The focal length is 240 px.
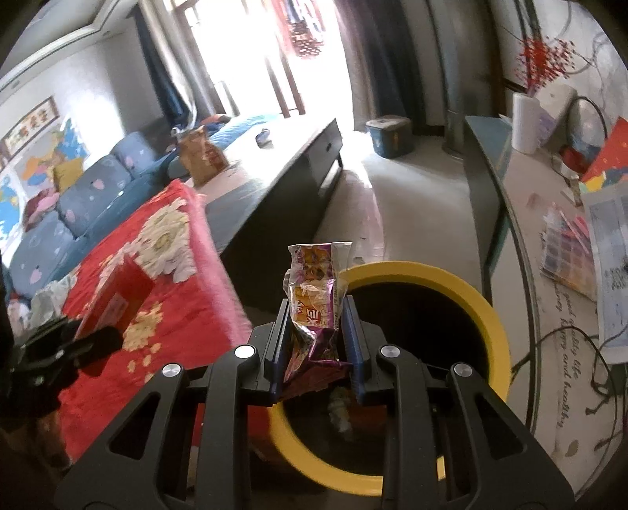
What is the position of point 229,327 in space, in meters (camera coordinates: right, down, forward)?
(-0.093, 0.086, 0.248)

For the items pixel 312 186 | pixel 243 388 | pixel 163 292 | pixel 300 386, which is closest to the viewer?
pixel 243 388

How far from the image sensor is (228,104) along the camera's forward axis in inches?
90.89

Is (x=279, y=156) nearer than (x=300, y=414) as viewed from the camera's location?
No

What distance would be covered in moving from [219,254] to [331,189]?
0.953 meters

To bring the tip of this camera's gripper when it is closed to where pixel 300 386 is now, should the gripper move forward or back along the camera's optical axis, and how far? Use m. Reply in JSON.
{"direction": "back", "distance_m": 0.039}

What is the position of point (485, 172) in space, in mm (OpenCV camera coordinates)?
(540, -244, 595)

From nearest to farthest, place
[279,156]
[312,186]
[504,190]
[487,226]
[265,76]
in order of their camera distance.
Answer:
[504,190] < [487,226] < [279,156] < [312,186] < [265,76]

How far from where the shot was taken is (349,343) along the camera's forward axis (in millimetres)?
88

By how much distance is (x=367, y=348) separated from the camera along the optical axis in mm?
81

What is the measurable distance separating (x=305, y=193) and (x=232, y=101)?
6.885ft

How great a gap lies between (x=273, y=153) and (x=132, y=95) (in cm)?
303.7

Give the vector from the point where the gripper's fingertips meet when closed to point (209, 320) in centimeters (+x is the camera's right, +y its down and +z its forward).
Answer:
(-11.4, 4.0, 10.7)

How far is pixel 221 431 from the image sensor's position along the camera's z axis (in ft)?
0.149

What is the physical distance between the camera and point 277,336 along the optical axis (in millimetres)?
89

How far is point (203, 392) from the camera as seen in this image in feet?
0.210

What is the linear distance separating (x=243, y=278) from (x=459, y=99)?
1.588 m

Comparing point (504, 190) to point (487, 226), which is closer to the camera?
point (504, 190)

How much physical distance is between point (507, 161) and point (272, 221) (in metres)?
0.794

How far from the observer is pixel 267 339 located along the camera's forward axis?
9.0 centimetres

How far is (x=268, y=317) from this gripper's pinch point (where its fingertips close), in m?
0.777

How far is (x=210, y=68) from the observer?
198.5 centimetres

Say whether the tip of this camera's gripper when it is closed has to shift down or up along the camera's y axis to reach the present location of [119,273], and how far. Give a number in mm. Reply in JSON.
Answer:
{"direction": "up", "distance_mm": 21}

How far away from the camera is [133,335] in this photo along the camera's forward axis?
0.251 m

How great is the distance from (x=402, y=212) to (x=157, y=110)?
340.1 cm

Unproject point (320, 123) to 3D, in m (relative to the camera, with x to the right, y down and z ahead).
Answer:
(0.037, -0.705, 1.222)
